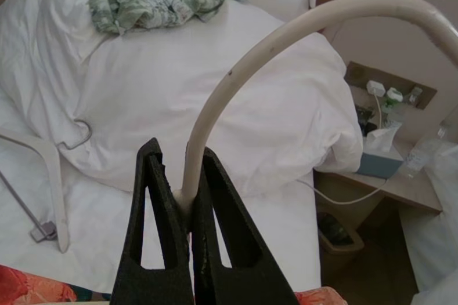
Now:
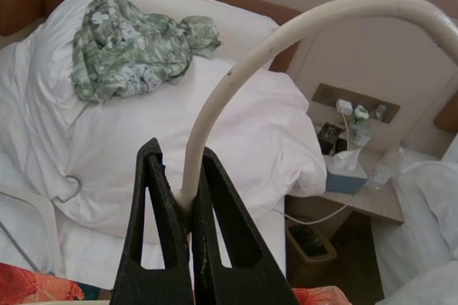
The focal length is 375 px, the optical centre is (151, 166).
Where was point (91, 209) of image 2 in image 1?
[102, 157]
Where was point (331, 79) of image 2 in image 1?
[363, 58]
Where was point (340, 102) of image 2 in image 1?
[371, 83]
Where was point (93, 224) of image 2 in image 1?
[103, 174]
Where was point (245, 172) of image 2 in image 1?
[279, 127]
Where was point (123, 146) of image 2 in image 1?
[142, 85]
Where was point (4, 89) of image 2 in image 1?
[11, 29]
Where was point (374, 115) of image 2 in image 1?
[407, 99]
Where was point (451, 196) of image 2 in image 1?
out of view
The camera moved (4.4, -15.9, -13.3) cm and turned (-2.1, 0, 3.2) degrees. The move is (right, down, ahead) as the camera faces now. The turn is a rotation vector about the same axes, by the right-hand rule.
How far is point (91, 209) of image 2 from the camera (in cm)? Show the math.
In image 1: (102, 157)
Lens distortion: small
Corrected for the turn = (102, 157) rotated by (2.1, 0, -3.2) degrees = (101, 146)
Parallax in y = 146 - 209 = -63 px
Pixels from centre = 146 - 166 = -20 px
Depth = (focal length * move down - pixels from centre * move ahead) / parallax = (375 * (-15.9) - (-20) * (-13.3)) / (-63) = (-5962.5 - 266) / (-63) = -6228.5 / (-63) = 98.9 cm
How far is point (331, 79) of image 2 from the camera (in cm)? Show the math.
In image 1: (363, 58)
Lens distortion: small
Corrected for the turn = (363, 58) rotated by (2.1, 0, -3.2) degrees = (359, 31)
Parallax in y = 31 - 79 = -48 px
Pixels from centre = 31 - 166 = -135 px
Depth = (focal length * move down - pixels from centre * move ahead) / parallax = (375 * (-15.9) - (-135) * (-13.3)) / (-48) = (-5962.5 - 1795.5) / (-48) = -7758 / (-48) = 161.6 cm
